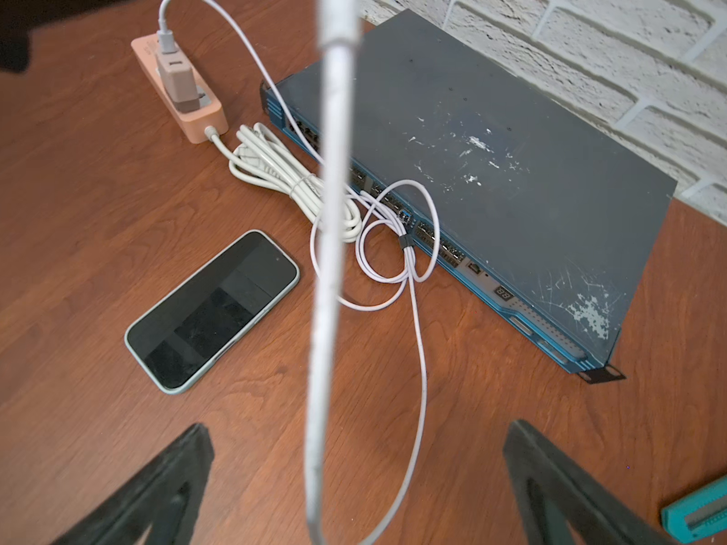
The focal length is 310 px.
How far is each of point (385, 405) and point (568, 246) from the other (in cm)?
24.7

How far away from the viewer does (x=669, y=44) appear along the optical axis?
381mm

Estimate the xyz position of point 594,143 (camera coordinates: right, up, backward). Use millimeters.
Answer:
(304, 159, -402)

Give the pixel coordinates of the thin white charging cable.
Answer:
[330, 235]

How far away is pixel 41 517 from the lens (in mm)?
214

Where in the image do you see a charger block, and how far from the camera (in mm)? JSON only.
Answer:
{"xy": [176, 76], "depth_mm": 308}

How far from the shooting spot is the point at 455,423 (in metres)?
0.280

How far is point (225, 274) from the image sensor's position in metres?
0.294

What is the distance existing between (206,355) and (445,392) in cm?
21.6

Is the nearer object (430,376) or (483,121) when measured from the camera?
(430,376)

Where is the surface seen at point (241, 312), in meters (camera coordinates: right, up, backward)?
(-0.112, -0.034, -0.281)

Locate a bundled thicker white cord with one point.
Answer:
(278, 174)

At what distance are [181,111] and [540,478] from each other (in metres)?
0.421

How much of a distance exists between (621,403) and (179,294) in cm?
44.1

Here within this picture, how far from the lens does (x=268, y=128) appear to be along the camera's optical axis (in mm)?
393

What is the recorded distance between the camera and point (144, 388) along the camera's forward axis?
0.254m

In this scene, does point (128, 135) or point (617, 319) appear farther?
point (128, 135)

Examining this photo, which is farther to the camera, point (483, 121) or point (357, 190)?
point (483, 121)

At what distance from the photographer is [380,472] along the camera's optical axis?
0.255 meters

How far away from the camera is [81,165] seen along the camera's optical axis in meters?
0.333
